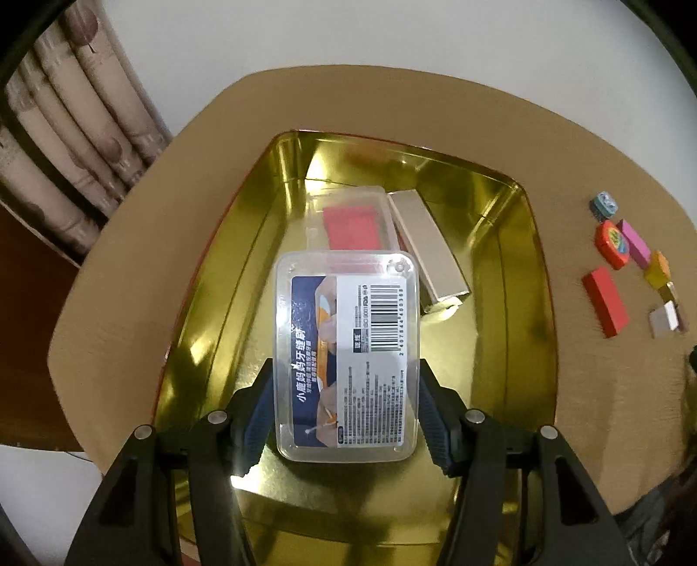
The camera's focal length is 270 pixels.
From where the picture was taken, the red insert seen at (351,220) is about 161 millimeters away.
The distance of the gold tin tray seen at (514,279) from the beige bar seen at (429,248) is about 60 millimeters.
Out of the beige bar seen at (429,248) and the barcode label seen at (346,353), closest to the camera is the barcode label.
